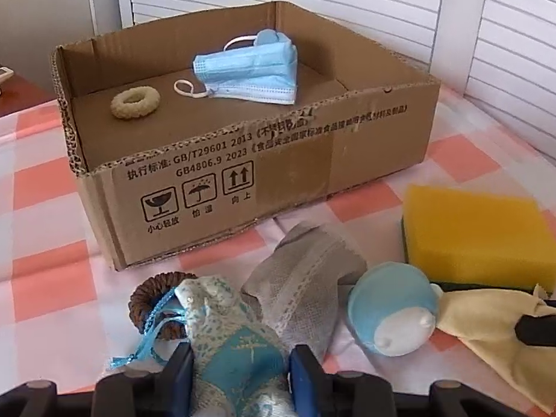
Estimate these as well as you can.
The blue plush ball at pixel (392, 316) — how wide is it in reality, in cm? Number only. 4.4
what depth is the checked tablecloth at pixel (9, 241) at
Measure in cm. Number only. 29.4
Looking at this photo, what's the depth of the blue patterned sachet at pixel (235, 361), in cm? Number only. 13.6
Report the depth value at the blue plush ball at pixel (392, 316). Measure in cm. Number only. 20.0
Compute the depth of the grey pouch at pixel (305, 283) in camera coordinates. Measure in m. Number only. 0.228
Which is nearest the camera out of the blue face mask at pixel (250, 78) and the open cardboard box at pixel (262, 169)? open cardboard box
